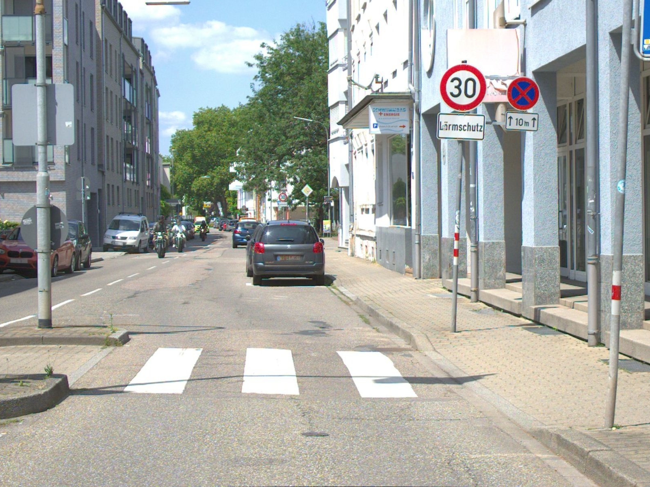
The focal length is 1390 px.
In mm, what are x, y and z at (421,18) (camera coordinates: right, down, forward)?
(2295, -5297, 32939)

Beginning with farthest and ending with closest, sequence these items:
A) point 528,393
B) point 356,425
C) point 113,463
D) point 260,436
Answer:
point 528,393
point 356,425
point 260,436
point 113,463

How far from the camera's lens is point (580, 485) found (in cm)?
822

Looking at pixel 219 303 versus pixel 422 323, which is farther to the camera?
pixel 219 303

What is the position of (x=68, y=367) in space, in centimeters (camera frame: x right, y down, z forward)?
(-256, 123, 1394)

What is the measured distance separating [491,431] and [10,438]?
11.4ft

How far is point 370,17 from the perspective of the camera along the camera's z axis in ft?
155

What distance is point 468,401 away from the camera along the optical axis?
11941 mm

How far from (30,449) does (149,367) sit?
5.06 meters

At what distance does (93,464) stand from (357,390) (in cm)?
443

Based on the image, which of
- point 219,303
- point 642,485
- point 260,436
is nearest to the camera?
point 642,485

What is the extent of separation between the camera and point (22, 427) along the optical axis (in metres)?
10.2

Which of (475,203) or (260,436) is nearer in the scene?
(260,436)

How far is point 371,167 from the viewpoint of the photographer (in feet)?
159

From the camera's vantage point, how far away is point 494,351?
15818 millimetres

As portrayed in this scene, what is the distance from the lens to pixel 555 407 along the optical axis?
1137 cm

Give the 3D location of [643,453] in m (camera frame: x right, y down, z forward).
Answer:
(1.90, 1.25, 8.31)

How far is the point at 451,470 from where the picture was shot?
8482 mm

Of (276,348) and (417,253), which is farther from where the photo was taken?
(417,253)

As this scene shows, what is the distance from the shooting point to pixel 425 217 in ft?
104

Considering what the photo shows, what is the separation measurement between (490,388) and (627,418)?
2536mm

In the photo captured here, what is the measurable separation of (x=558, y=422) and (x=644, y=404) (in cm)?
88

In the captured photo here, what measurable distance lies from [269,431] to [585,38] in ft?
26.7
